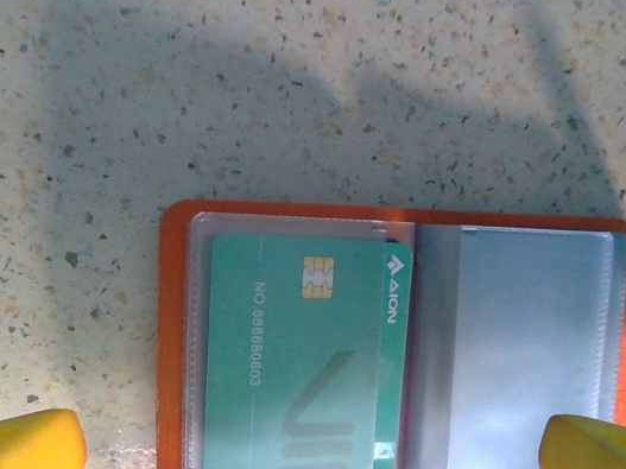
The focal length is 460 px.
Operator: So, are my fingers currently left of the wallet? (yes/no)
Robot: Yes
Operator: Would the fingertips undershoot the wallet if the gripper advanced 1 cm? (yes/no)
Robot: Yes
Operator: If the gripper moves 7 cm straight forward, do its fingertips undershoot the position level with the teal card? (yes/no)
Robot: No
